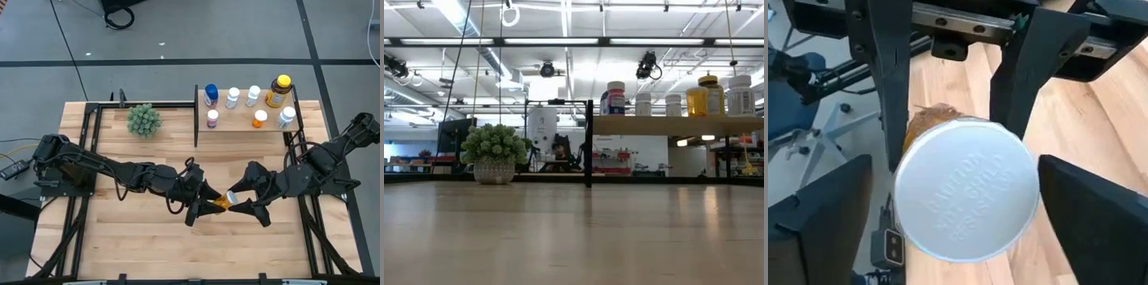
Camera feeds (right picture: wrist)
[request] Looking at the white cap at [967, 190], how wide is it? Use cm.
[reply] Around 4.6 cm.
